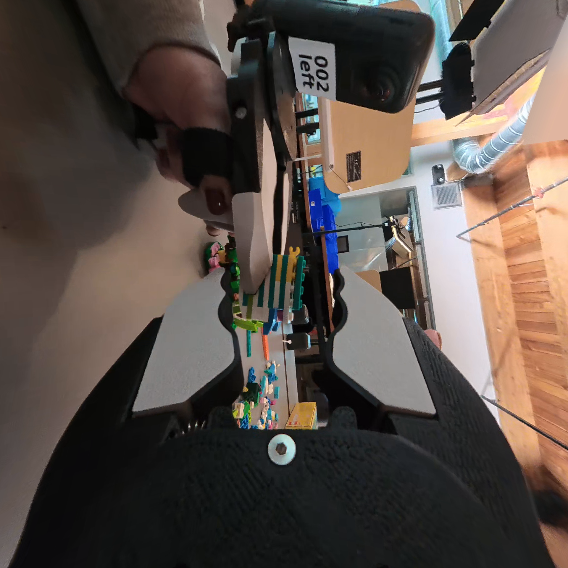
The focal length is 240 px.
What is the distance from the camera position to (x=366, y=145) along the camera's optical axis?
0.60 metres

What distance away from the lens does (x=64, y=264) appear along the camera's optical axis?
0.12m

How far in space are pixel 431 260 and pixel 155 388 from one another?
440.0cm

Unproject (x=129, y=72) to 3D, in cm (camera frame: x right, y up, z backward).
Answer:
(-8.7, 11.9, -13.4)

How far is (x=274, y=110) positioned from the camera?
133 millimetres

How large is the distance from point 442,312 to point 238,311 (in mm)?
4304

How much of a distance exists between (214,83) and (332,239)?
228.0 cm

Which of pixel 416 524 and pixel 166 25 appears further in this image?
pixel 166 25

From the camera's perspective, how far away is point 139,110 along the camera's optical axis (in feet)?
0.53

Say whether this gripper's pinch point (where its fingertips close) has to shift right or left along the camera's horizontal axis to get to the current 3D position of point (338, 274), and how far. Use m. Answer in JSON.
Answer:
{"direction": "right", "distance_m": 0.027}

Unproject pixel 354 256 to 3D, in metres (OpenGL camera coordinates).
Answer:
(1.206, 0.471, -4.057)

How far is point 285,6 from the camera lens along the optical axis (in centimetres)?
13.8

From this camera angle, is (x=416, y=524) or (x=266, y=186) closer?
(x=416, y=524)

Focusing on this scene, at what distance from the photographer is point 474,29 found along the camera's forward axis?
2.165 ft

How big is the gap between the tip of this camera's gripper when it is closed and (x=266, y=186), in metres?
0.05

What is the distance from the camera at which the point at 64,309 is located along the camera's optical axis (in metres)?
0.12

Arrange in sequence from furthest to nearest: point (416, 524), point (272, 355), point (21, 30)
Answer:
point (272, 355)
point (21, 30)
point (416, 524)

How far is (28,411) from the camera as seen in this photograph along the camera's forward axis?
10.0 centimetres

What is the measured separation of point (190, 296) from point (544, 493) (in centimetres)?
518.5

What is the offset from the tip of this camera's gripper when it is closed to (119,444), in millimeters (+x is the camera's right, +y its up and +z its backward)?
(-37, -45, 90)

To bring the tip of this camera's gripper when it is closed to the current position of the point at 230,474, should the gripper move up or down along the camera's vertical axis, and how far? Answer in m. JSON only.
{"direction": "down", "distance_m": 0.045}

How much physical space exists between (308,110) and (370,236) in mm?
2630

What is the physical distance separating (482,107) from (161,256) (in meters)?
0.96

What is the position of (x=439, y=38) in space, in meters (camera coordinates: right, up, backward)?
(2.170, 3.428, -3.320)

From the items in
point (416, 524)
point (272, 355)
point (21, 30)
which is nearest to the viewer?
point (416, 524)

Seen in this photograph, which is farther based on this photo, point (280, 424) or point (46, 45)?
point (280, 424)

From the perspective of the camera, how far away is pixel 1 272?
0.10 metres
